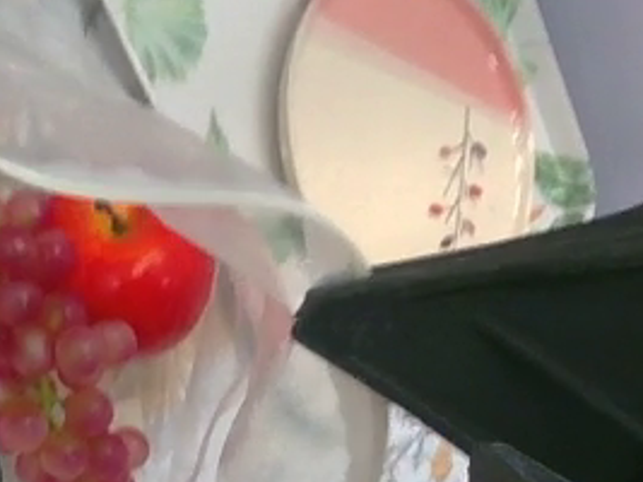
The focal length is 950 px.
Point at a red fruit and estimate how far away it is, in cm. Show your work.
Pixel: (133, 275)
Edge pixels: (45, 211), (199, 319)
Span in the image = sqrt((199 - 45)^2 + (319 - 211)^2) = 188 px
Physical span ≈ 7.1 cm
Distance = focal length * physical span / span in the image = 950 * 7.1 / 188 = 35.9 cm
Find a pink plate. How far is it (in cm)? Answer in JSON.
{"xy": [403, 100], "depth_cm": 54.0}
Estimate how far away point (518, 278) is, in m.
0.183
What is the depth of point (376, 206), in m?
0.524
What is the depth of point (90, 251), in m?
0.343
